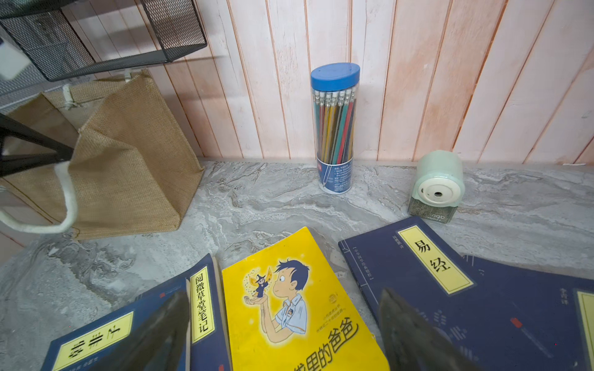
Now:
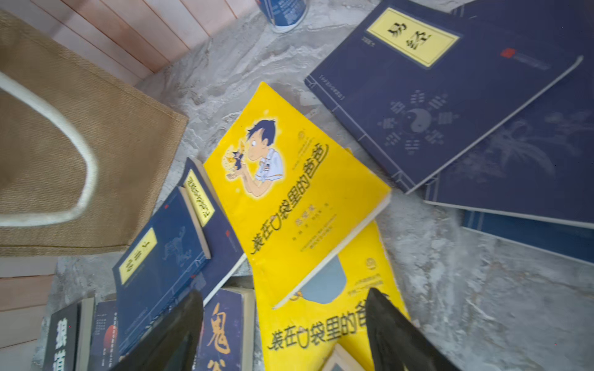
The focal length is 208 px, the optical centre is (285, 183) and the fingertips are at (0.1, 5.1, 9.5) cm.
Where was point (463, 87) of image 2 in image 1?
[481, 332]
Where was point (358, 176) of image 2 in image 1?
out of view
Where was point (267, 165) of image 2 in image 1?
[291, 310]
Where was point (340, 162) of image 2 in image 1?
[368, 352]
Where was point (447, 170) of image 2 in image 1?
out of view
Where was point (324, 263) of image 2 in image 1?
out of view
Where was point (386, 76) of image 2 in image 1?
[413, 281]
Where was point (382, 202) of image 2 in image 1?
out of view
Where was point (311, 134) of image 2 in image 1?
[343, 304]
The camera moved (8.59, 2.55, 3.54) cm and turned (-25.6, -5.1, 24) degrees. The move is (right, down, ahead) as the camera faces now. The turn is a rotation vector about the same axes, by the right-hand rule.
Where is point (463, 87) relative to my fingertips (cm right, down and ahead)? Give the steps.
Same point in image 1: (481, 332)
Lens distortion: small, but non-square pixels can throw off triangulation
Depth ≈ 17.9 cm
Right of the camera ≈ 15.4 cm
Down from the camera ≈ -7.6 cm
Offset = (right, down, depth) − fingertips = (15.4, -7.6, 17.9) − (0.1, 5.1, 9.5) = (15.3, -12.7, 8.4) cm
Would the fingertips close on that exact spot? no
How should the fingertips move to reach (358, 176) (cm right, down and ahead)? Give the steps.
Same point in image 1: out of view, so can't triangulate
Depth ≈ 18.6 cm
Right of the camera = (x − centre x) × depth ÷ focal length = (358 − 285) × 18.6 ÷ 208 = 6.5 cm
Down from the camera = (y − centre y) × depth ÷ focal length = (176 − 183) × 18.6 ÷ 208 = -0.6 cm
Offset = (right, down, depth) − fingertips = (6.5, -0.6, 18.6) − (0.1, 5.1, 9.5) = (6.4, -5.7, 9.1) cm
Would the fingertips close on that exact spot? no
